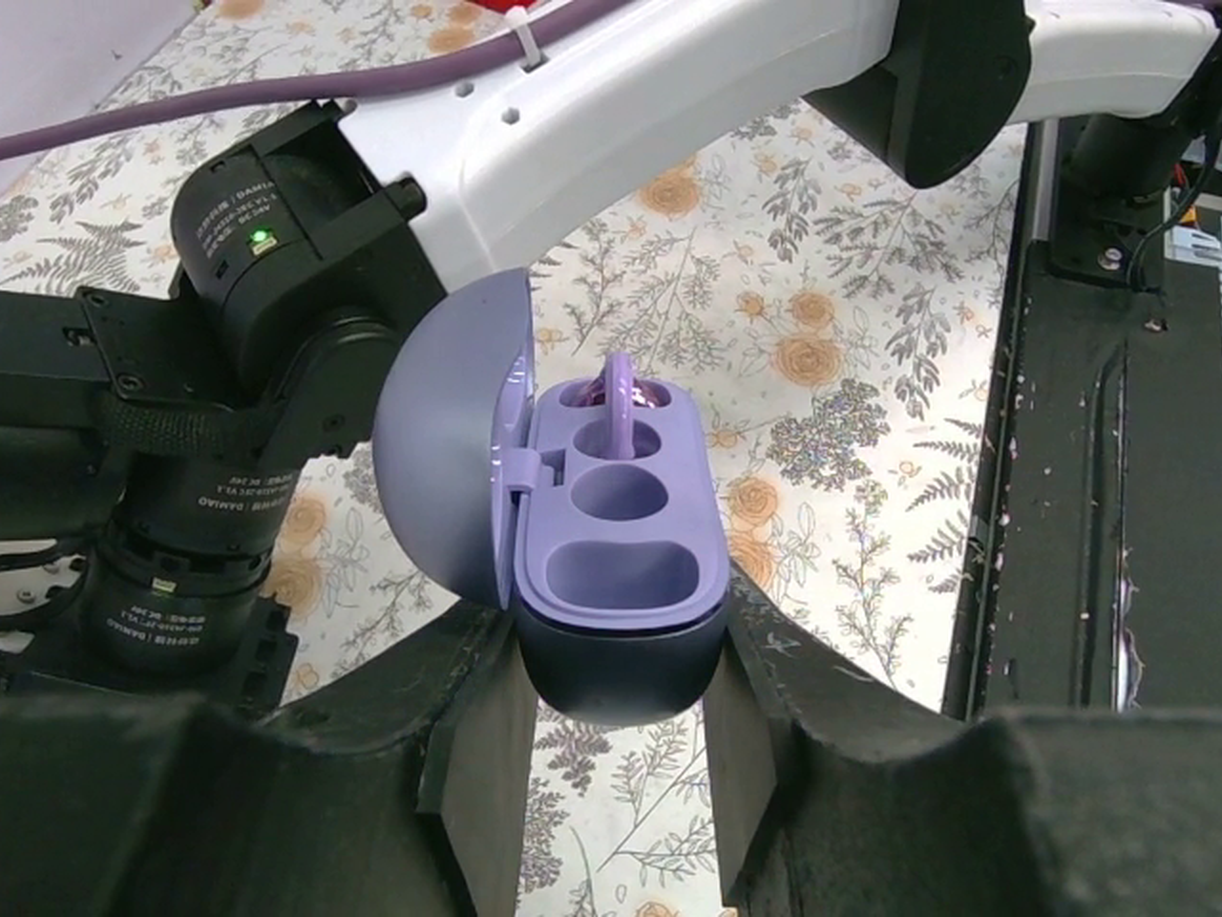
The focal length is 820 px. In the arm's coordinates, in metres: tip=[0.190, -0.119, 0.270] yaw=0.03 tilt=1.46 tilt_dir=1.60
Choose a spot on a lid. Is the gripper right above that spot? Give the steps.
Lid: pixel (451, 461)
Where the gripper would land: (620, 570)
Gap right in the image ≈ -0.017 m
Gap up in the image ≈ -0.011 m, after correcting for the viewing angle (in raw pixels, the point is above the landing spot)
Image right, in the arm's axes = (cos(yaw), sin(yaw)) = (cos(0.03), sin(0.03)) = (1.000, 0.030)
Image up, in the arm's axes = (-sin(yaw), cos(yaw)) = (-0.030, 1.000)
Move = gap right * image right + gap up * image up = -0.017 * (1.000, 0.030) + (-0.011) * (-0.030, 1.000) = (-0.017, -0.012) m
Goal = tip + move = (0.190, -0.119) + (-0.017, -0.012) = (0.173, -0.131) m
Distance to move = sqrt((-0.017)^2 + (-0.012)^2) = 0.021 m
Lined up (within 0.02 m)? 0.021 >= 0.02, so no
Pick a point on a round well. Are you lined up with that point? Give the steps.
Round well: pixel (621, 493)
Where the gripper would land: (620, 570)
Gap right in the image ≈ 0.002 m
Gap up in the image ≈ -0.005 m, after correcting for the viewing angle (in raw pixels, the point is above the landing spot)
Image right, in the arm's axes = (cos(yaw), sin(yaw)) = (cos(0.03), sin(0.03)) = (1.000, 0.030)
Image up, in the arm's axes = (-sin(yaw), cos(yaw)) = (-0.030, 1.000)
Move = gap right * image right + gap up * image up = 0.002 * (1.000, 0.030) + (-0.005) * (-0.030, 1.000) = (0.002, -0.005) m
Goal = tip + move = (0.190, -0.119) + (0.002, -0.005) = (0.192, -0.124) m
Distance to move = sqrt(0.002^2 + (-0.005)^2) = 0.005 m
Lined up (within 0.02 m)? 0.005 < 0.02, so yes
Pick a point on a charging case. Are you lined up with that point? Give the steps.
Charging case: pixel (621, 595)
Where the gripper would land: (620, 570)
Gap right in the image ≈ 0.002 m
Gap up in the image ≈ -0.022 m
Image right, in the arm's axes = (cos(yaw), sin(yaw)) = (cos(0.03), sin(0.03)) = (1.000, 0.030)
Image up, in the arm's axes = (-sin(yaw), cos(yaw)) = (-0.030, 1.000)
Move = gap right * image right + gap up * image up = 0.002 * (1.000, 0.030) + (-0.022) * (-0.030, 1.000) = (0.003, -0.022) m
Goal = tip + move = (0.190, -0.119) + (0.003, -0.022) = (0.193, -0.141) m
Distance to move = sqrt(0.003^2 + (-0.022)^2) = 0.022 m
Lined up (within 0.02 m)? 0.022 >= 0.02, so no
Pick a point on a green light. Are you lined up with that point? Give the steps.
Green light: pixel (262, 237)
Where the gripper would land: (620, 570)
Gap right in the image ≈ -0.101 m
Gap up in the image ≈ 0.111 m
Image right, in the arm's axes = (cos(yaw), sin(yaw)) = (cos(0.03), sin(0.03)) = (1.000, 0.030)
Image up, in the arm's axes = (-sin(yaw), cos(yaw)) = (-0.030, 1.000)
Move = gap right * image right + gap up * image up = -0.101 * (1.000, 0.030) + 0.111 * (-0.030, 1.000) = (-0.104, 0.108) m
Goal = tip + move = (0.190, -0.119) + (-0.104, 0.108) = (0.086, -0.011) m
Distance to move = sqrt((-0.104)^2 + 0.108^2) = 0.150 m
Lined up (within 0.02 m)? 0.150 >= 0.02, so no
